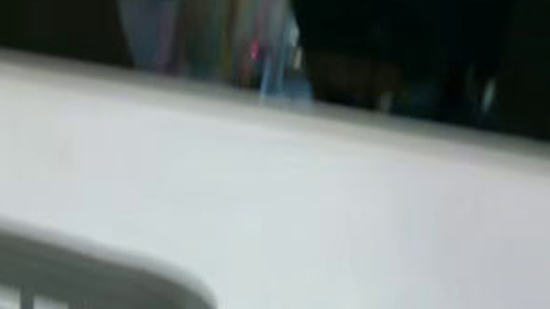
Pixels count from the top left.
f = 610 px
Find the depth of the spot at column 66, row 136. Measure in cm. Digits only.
68.1
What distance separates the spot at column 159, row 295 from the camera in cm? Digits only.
35.2
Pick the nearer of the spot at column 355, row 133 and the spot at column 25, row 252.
spot at column 25, row 252
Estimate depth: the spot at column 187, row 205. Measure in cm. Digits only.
67.5
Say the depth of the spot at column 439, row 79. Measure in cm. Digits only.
65.7
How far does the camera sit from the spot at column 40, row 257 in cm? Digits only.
37.7
